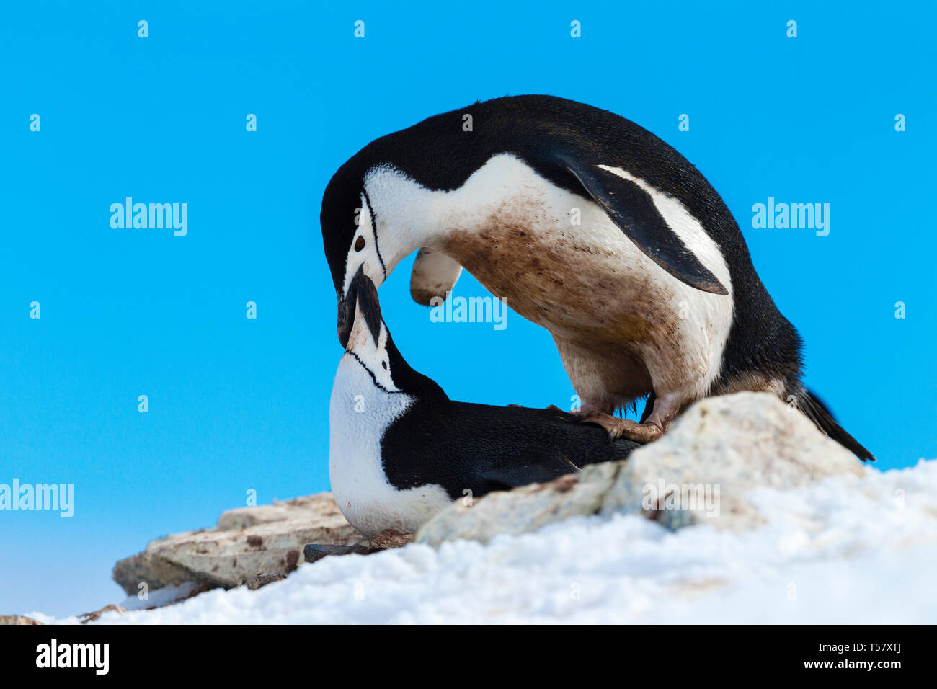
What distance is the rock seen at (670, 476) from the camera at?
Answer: That's 114.1 centimetres.
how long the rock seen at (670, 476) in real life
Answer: Approximately 36.0 centimetres.
